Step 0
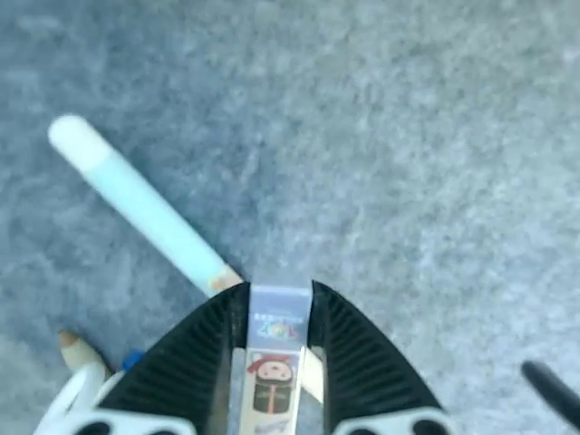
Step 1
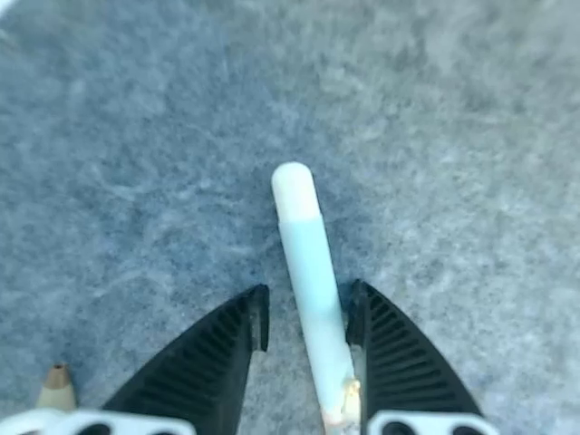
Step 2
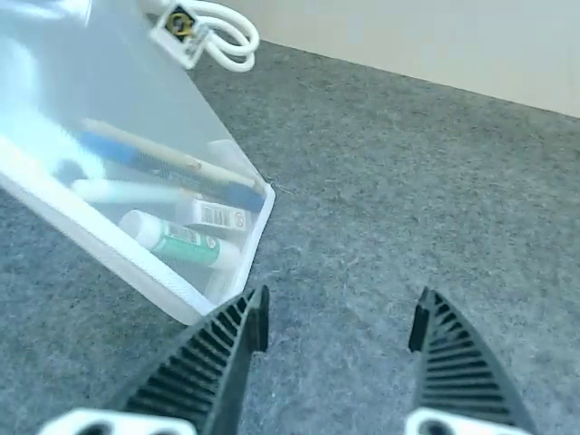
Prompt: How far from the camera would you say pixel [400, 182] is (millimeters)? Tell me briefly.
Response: Estimated at 344 mm.

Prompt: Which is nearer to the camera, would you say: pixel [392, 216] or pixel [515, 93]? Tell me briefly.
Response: The closer one is pixel [392, 216].

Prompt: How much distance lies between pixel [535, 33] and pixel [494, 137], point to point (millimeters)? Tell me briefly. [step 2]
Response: 106 mm or so.

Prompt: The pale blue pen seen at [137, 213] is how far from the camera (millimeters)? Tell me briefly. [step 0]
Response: Approximately 124 mm.

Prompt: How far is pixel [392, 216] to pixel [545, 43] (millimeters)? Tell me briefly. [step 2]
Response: About 239 mm, straight-line.

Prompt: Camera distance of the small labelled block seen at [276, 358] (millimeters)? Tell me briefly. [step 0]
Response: Depth: 121 mm.

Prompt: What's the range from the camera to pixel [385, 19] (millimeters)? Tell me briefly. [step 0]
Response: Depth: 109 mm.

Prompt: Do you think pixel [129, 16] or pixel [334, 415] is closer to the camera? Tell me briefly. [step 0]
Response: Going with pixel [334, 415].

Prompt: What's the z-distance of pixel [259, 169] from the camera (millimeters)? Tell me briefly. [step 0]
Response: Pixel [259, 169] sits about 129 mm away.

